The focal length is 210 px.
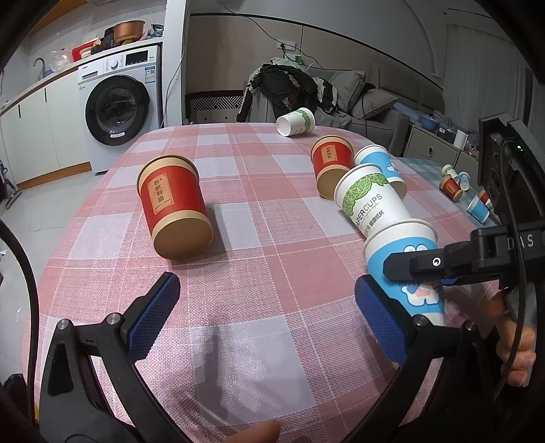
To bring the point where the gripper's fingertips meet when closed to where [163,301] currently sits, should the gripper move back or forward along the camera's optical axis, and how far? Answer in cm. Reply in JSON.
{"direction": "back", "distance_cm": 4.3}

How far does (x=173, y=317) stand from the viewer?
14.8 centimetres

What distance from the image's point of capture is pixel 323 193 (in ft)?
1.010

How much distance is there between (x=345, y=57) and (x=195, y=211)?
2704 millimetres

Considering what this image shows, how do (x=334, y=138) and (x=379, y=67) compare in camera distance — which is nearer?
(x=334, y=138)

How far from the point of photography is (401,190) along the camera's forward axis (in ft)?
0.928

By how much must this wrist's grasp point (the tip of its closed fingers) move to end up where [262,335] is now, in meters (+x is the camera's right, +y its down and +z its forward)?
(-0.004, 0.062, 0.016)

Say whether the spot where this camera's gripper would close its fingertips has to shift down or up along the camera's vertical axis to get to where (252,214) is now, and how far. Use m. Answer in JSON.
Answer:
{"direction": "up", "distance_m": 0.034}

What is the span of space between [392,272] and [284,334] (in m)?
0.097

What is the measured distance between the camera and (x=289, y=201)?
0.299 metres

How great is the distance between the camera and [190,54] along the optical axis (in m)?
1.540

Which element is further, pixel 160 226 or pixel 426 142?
pixel 426 142

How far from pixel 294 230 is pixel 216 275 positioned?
10.9 centimetres

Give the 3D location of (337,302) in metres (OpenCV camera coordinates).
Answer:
(0.064, 0.083, 0.175)

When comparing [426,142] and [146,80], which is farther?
[426,142]

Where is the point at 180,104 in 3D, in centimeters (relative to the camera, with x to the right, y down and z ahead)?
(-66.7, -83.3, 134.3)

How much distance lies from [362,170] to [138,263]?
0.923 ft

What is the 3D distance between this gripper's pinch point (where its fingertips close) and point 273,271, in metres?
0.073

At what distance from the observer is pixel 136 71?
101.3cm

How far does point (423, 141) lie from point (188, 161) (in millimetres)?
1920

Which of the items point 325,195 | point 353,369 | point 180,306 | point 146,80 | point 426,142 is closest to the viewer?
point 353,369

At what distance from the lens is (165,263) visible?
191 millimetres

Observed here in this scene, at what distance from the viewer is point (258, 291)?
18.1cm

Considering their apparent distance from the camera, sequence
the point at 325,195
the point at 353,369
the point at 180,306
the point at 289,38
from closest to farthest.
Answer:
the point at 353,369 < the point at 180,306 < the point at 325,195 < the point at 289,38

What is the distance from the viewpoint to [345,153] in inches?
12.05

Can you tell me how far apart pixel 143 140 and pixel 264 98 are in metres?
1.315

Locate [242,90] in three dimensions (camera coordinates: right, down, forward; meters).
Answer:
(-0.258, -1.275, 1.887)
